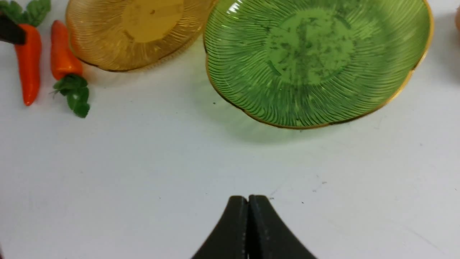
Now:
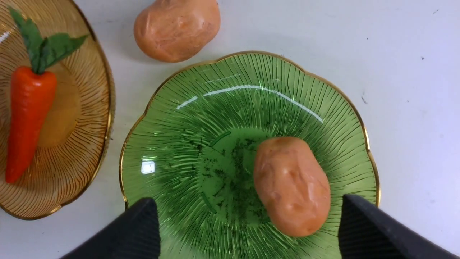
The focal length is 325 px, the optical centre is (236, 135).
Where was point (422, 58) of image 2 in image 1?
out of view
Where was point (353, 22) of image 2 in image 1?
out of view
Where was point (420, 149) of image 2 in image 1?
out of view
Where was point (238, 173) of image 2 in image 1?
[302, 44]
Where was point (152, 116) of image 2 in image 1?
out of view
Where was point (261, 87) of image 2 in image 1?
out of view
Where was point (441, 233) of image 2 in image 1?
out of view
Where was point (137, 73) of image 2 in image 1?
out of view
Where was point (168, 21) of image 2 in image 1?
out of view
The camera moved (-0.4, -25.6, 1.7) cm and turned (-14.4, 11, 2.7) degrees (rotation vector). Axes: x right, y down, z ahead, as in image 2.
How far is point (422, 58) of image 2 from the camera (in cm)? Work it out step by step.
In image 1: out of view, so can't triangulate
Estimated depth ≈ 34.4 cm
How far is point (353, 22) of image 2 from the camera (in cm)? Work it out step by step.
In image 1: out of view, so can't triangulate
Estimated depth ≈ 35.7 cm
